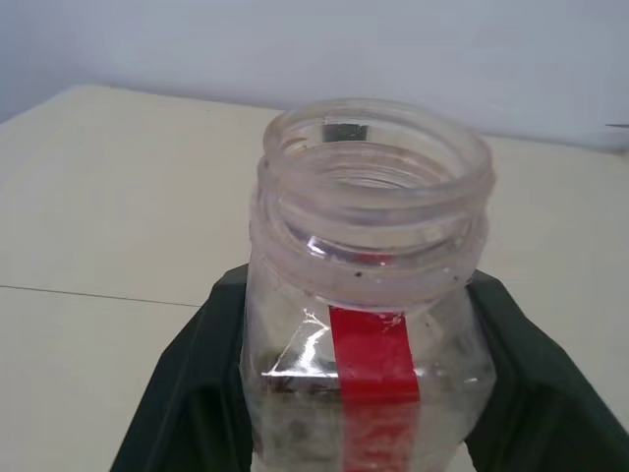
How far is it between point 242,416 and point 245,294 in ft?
0.068

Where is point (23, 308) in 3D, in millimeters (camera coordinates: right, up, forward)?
(-173, -42, 228)

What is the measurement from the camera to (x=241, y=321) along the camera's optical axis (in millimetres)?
68

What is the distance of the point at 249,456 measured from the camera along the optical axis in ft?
0.215

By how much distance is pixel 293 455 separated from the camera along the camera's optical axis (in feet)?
0.217

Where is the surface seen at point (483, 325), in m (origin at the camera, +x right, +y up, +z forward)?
(0.030, -0.015, 0.068)

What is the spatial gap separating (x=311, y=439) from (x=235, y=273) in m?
0.033

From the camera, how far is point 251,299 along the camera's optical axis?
70 millimetres

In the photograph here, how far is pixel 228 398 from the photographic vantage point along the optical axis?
0.059 m

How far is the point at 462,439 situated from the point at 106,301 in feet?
0.754

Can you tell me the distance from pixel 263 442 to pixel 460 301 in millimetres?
42

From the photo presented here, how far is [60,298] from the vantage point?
237mm

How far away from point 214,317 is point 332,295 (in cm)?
2.1

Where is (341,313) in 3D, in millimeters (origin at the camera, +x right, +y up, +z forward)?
(5, -13, 66)

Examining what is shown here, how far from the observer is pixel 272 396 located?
60 millimetres

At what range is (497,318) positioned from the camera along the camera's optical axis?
0.223 feet

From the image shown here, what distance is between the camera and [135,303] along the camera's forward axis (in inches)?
9.40

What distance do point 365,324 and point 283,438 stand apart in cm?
2.3
